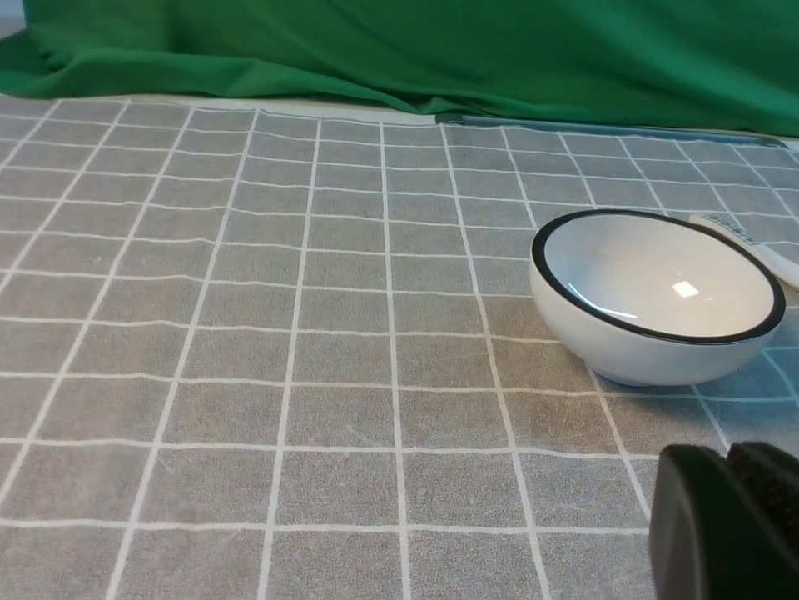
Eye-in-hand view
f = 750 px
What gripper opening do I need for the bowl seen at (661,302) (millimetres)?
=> Around 109 mm, I'd say.
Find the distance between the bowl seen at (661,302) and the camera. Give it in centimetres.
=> The depth is 37 cm.
